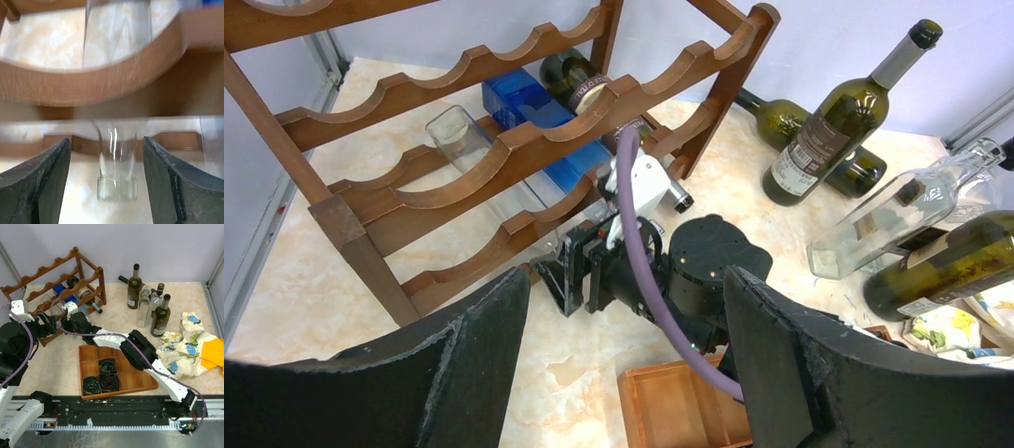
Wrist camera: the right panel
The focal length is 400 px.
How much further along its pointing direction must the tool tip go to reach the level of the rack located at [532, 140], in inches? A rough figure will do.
5 inches in the pointing direction.
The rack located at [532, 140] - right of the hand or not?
no
